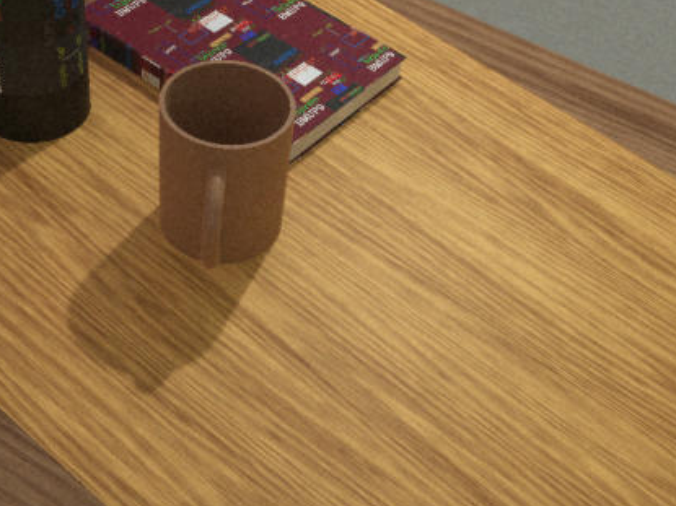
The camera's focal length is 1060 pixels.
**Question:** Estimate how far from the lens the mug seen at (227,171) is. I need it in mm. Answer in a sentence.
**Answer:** That's 587 mm.

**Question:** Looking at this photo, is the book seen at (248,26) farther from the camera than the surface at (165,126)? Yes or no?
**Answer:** yes

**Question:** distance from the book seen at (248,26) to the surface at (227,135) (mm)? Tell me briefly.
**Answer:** Around 143 mm.

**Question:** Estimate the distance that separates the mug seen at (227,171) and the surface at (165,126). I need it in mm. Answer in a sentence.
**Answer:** I get 43 mm.

